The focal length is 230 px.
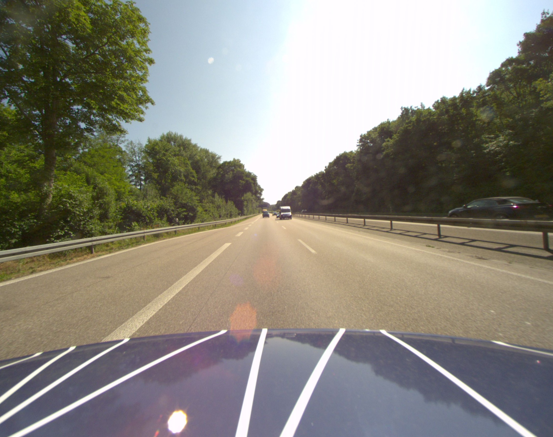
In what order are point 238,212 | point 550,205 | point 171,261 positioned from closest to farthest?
point 171,261, point 550,205, point 238,212

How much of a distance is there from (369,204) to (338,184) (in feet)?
88.2

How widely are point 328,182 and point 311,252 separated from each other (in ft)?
241

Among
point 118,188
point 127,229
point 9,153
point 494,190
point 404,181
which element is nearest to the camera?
point 127,229

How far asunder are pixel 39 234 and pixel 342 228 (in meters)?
18.4

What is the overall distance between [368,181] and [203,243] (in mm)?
45173

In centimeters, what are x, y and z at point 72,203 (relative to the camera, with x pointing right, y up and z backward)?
(-883, 65, -943)

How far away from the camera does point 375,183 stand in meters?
47.7

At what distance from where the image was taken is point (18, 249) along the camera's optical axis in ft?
26.1

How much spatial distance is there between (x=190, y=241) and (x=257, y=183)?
51.5 metres

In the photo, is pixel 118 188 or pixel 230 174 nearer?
pixel 118 188

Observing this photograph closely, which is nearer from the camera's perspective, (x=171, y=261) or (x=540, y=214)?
(x=171, y=261)

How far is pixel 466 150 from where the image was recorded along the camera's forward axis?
28846 millimetres

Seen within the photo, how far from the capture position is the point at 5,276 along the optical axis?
663 centimetres

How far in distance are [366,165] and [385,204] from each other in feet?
29.2

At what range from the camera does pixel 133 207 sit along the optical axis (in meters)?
15.6

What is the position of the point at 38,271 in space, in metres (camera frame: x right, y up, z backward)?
(-7.90, -1.75, -7.23)

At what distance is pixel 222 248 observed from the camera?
35.5 feet

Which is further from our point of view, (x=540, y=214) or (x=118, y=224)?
(x=118, y=224)

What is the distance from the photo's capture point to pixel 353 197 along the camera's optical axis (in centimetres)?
5995

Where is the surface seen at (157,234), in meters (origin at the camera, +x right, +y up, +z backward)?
(-7.76, -1.05, -14.50)

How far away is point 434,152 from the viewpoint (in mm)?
37615

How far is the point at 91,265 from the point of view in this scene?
25.4 feet
